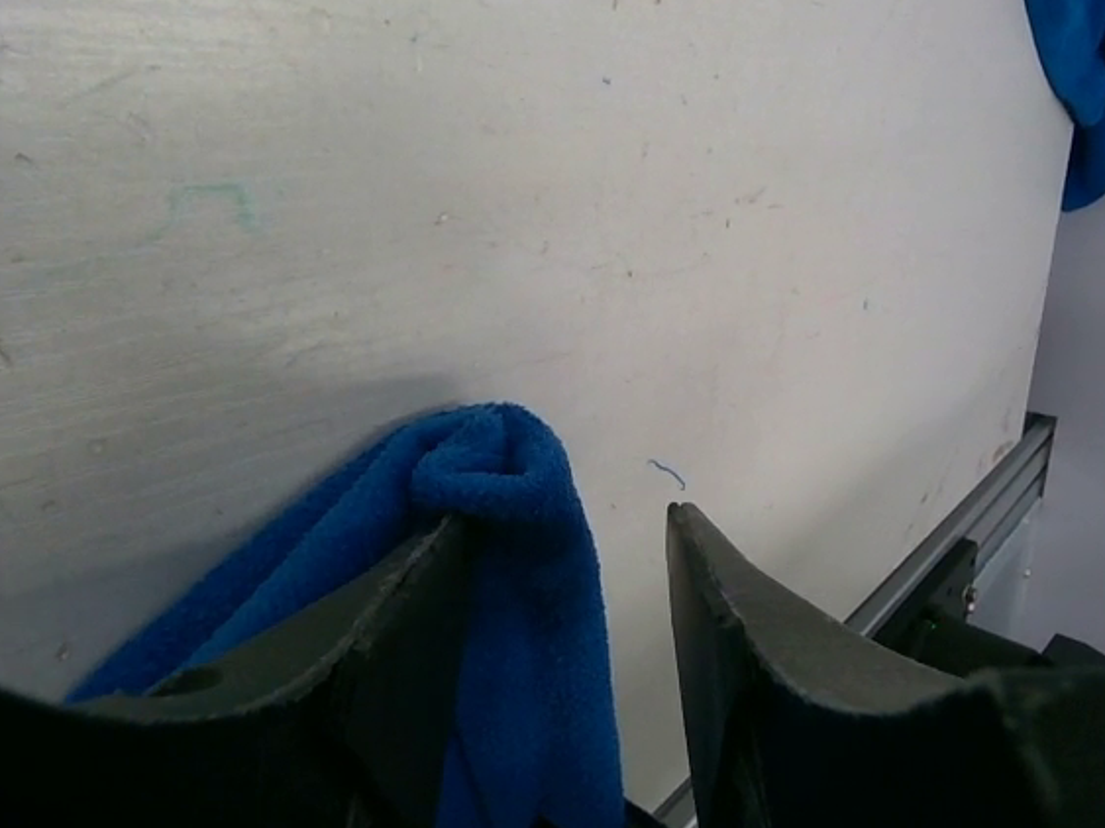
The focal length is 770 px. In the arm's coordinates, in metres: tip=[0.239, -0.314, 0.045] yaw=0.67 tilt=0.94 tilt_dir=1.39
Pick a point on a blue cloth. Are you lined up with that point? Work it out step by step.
Blue cloth: pixel (532, 754)
Going straight down, the gripper lands at: (571, 513)
Offset right in the picture ≈ 0.000 m
Offset up in the picture ≈ -0.065 m
Picture right, in the arm's axes = (cos(yaw), sin(yaw)) = (cos(0.67), sin(0.67)) = (0.784, 0.621)
Picture up, in the arm's axes = (-sin(yaw), cos(yaw)) = (-0.621, 0.784)
Move = offset right · picture right + offset up · picture up = 0.000 · (0.784, 0.621) + (-0.065) · (-0.621, 0.784) = (0.040, -0.051) m
Goal = tip + move = (0.239, -0.314) + (0.040, -0.051) = (0.279, -0.365) m
Distance to move = √(0.040² + (-0.051)²) = 0.065 m
Lined up (within 0.02 m)? 0.065 ≥ 0.02, so no
